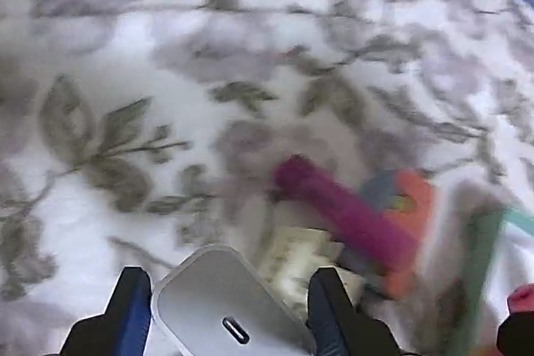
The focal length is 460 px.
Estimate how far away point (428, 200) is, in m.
0.237
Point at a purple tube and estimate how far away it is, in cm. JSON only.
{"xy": [359, 227], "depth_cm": 21.7}
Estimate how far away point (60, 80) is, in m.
0.228
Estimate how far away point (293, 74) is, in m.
0.265
